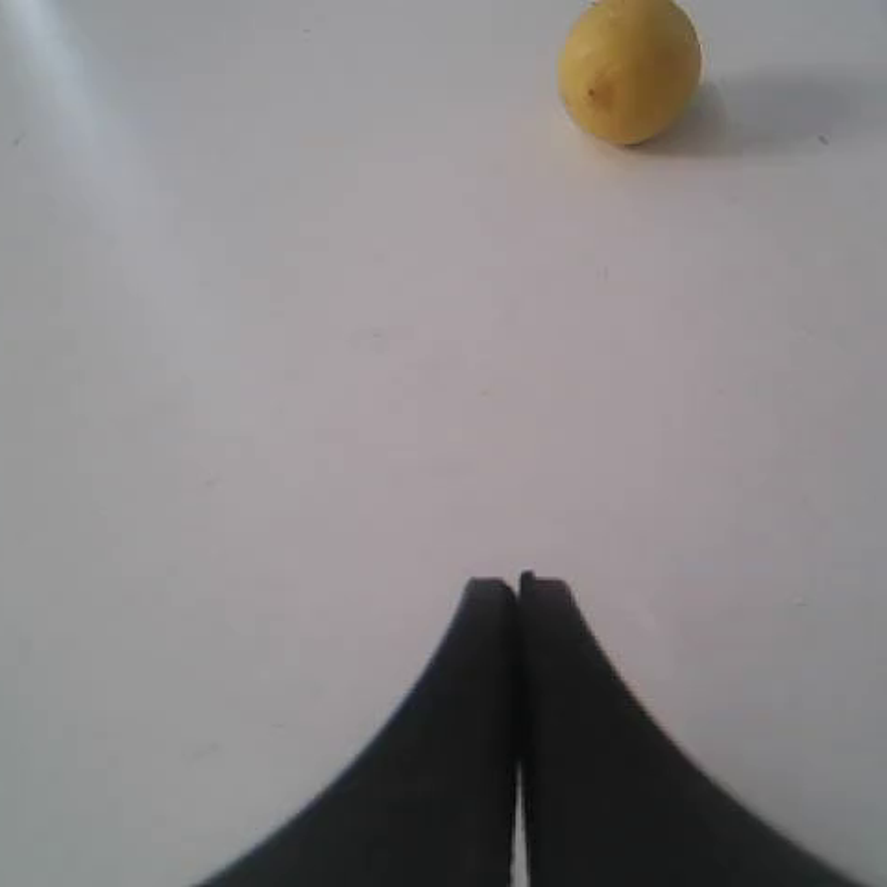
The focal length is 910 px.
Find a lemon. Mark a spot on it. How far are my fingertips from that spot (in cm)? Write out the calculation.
Where the fingertips would meet: pixel (516, 645), depth ≈ 12.0 cm
Lemon: pixel (631, 69), depth ≈ 34.9 cm
Ahead = object depth - fingertip depth = 34.9 - 12.0 = 22.9 cm
Right of the fingertips ≈ 4.7 cm
Down from the fingertips ≈ -15.9 cm
Distance = √(ahead² + right² + down²) = √(22.9² + 4.7² + (-15.9)²) = 28.3 cm
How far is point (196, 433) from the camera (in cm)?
30.0
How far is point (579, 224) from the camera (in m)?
0.360
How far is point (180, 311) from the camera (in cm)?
34.3
